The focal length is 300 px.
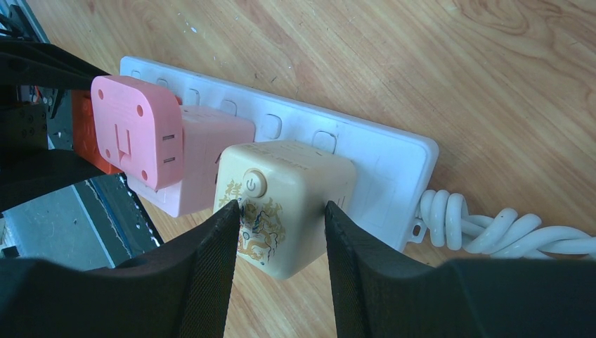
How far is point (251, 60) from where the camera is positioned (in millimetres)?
245

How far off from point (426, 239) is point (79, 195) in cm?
49.4

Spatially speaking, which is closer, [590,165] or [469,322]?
[469,322]

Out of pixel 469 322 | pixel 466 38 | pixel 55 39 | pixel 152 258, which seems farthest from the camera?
pixel 55 39

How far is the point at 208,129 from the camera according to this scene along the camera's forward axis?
178 millimetres

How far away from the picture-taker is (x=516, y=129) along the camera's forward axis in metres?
0.155

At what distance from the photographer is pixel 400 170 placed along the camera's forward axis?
0.157 m

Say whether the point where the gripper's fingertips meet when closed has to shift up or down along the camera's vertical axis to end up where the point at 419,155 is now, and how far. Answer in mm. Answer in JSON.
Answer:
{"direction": "up", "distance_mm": 26}

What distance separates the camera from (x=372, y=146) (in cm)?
16.4

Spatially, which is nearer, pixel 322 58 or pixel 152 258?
pixel 152 258

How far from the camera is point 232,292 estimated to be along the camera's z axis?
300 mm

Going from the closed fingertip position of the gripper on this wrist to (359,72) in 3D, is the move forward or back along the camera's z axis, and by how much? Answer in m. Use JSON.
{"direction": "forward", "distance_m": 0.048}

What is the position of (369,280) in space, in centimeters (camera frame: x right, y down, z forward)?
(1.5, 2.3, 6.1)

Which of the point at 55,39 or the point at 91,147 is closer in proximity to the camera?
the point at 91,147

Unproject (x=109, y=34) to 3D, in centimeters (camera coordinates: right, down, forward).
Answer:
(-22.1, -15.8, 35.6)

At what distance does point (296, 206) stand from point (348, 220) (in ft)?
0.080

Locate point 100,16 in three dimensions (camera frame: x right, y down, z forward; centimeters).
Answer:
(-23.7, -18.3, 36.3)

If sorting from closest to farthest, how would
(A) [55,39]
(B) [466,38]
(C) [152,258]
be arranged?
(C) [152,258], (B) [466,38], (A) [55,39]

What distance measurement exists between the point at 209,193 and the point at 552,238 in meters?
0.182

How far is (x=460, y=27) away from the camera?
0.162m

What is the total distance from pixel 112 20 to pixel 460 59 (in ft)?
1.228

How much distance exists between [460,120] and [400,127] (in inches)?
1.32

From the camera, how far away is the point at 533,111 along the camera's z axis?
0.494 feet

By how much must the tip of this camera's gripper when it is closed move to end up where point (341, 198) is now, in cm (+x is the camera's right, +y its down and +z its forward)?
(3.0, -0.3, 0.9)

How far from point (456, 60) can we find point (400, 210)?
0.089 metres

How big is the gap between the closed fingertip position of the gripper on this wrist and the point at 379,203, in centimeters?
5.5

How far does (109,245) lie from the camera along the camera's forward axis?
42.8 cm
